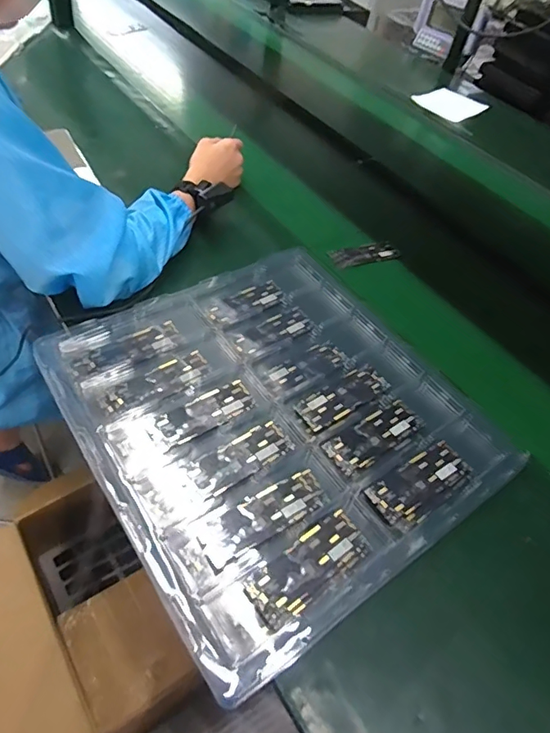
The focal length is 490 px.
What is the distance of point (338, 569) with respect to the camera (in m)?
0.465

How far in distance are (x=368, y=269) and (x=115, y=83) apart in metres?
0.725

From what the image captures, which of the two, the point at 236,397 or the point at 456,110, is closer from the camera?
the point at 236,397

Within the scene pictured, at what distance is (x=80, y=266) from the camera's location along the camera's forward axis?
567 mm

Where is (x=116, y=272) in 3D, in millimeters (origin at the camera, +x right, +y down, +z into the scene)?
(-196, -117, 607)

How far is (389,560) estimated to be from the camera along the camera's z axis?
47.4cm

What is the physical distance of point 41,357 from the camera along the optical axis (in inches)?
22.76

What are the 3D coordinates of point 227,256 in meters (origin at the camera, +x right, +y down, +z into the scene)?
(-0.080, -0.184, 0.819)

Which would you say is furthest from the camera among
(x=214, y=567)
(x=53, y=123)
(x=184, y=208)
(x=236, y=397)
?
(x=53, y=123)

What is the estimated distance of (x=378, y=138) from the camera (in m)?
1.445

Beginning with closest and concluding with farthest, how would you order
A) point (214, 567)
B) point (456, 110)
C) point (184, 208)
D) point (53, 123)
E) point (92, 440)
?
point (214, 567) → point (92, 440) → point (184, 208) → point (53, 123) → point (456, 110)

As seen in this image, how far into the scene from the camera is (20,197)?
541 mm

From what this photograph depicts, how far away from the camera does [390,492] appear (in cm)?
52.0

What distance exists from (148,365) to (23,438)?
69.9 centimetres

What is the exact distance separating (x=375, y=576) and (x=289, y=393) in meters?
0.223

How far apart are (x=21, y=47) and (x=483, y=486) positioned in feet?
4.285

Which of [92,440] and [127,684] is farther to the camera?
[127,684]

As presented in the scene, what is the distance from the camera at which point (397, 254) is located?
0.818 meters

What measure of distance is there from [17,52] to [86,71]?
16.5 centimetres

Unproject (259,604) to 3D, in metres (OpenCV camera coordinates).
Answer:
(-0.014, 0.213, 0.439)

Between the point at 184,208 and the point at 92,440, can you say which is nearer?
the point at 92,440

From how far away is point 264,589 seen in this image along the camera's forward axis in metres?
0.447

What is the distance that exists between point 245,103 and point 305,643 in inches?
54.58
